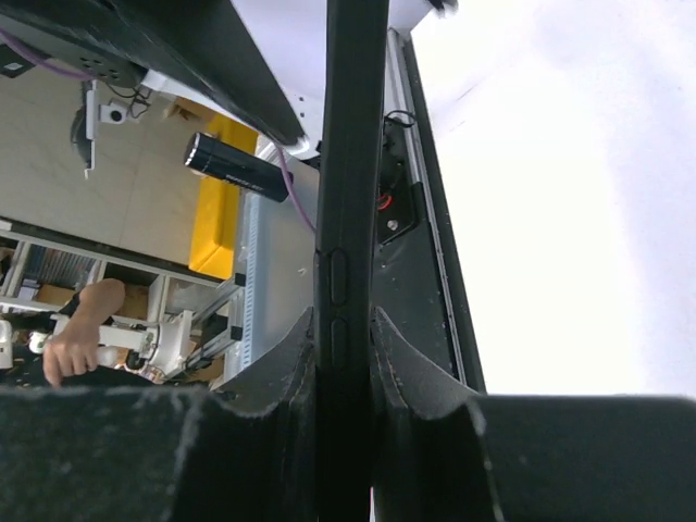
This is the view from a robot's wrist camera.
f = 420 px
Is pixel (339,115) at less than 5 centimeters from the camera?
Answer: no
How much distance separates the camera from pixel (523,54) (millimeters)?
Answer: 478 millimeters
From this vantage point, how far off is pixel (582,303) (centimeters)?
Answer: 35.4 centimeters
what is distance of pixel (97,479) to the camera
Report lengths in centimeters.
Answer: 3.0 centimeters
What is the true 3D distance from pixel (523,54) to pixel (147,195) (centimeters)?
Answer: 263.4 centimeters
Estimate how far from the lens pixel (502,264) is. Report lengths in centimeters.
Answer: 42.6 centimeters
